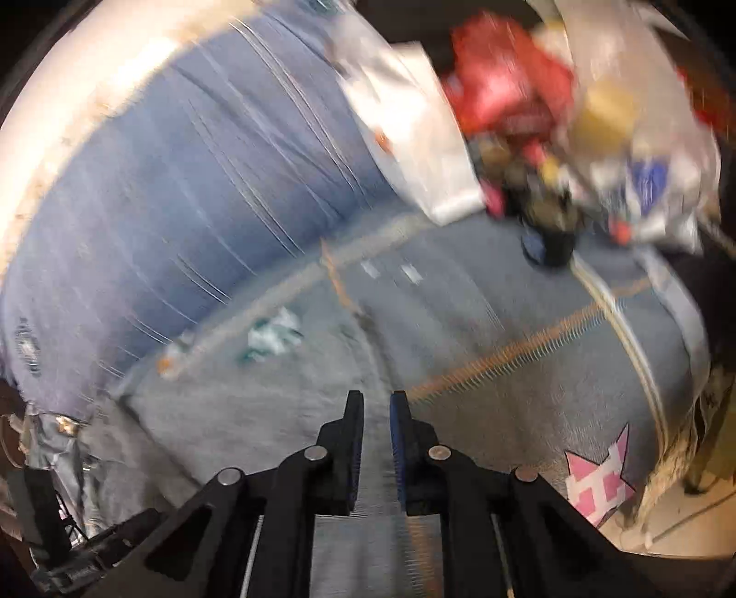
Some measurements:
The offset in depth of the spot at pixel <556, 334> relative to the spot at pixel <602, 396> is 3.9 cm.
Comparing how far the spot at pixel <435, 286> and the spot at pixel <346, 203> are from the camera, the farther is the spot at pixel <346, 203>.
In this image, the depth of the spot at pixel <411, 86> is roughly 22.6 cm.
The z-distance from the camera to the spot at pixel <487, 154> is 26.5 cm.
The image puts the spot at pixel <352, 469> at a depth of 7.8 cm.
